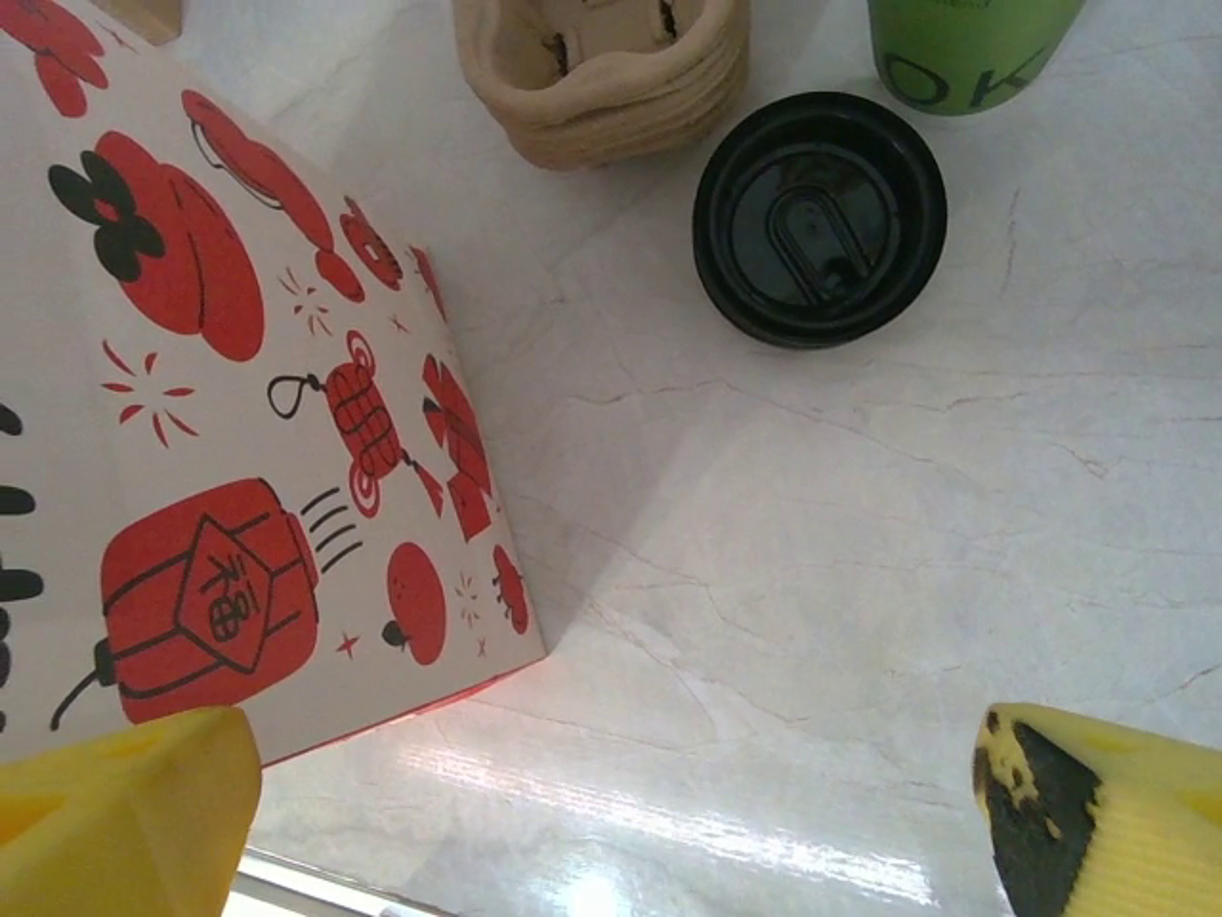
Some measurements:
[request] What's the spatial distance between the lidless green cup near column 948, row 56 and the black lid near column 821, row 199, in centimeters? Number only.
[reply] 6.1
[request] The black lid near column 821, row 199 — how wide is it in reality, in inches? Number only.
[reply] 3.6
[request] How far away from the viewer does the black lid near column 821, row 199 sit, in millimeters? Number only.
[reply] 288
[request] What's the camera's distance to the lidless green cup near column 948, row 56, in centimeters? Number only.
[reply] 25.1
